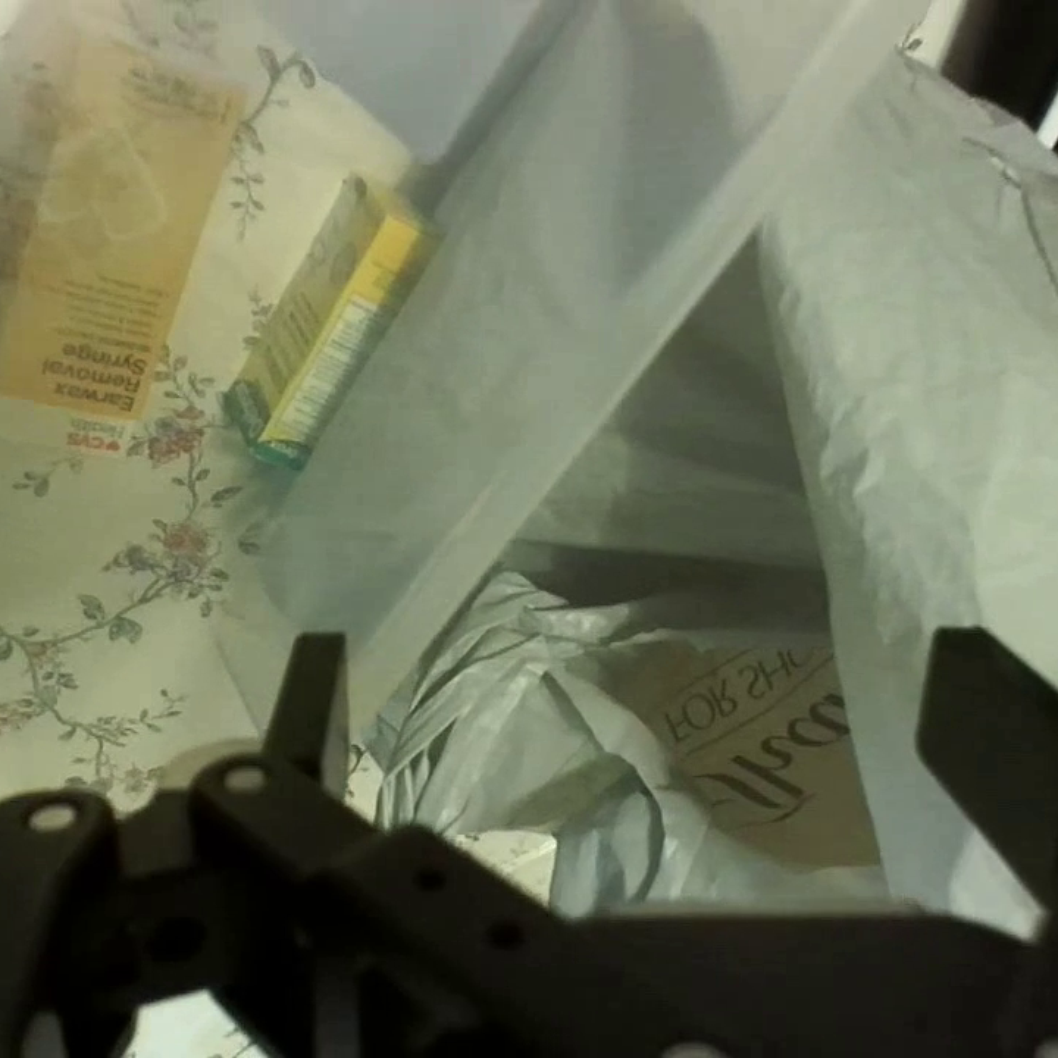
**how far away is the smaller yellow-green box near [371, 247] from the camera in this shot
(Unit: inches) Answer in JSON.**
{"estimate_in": 14.7}

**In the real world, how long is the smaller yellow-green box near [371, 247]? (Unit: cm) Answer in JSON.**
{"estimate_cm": 10.6}

